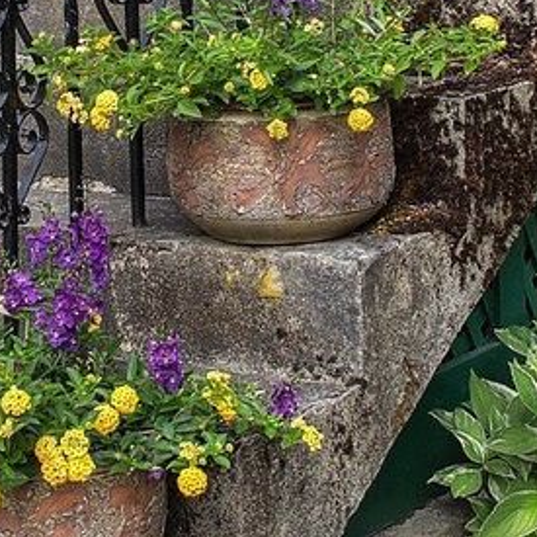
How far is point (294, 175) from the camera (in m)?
3.07
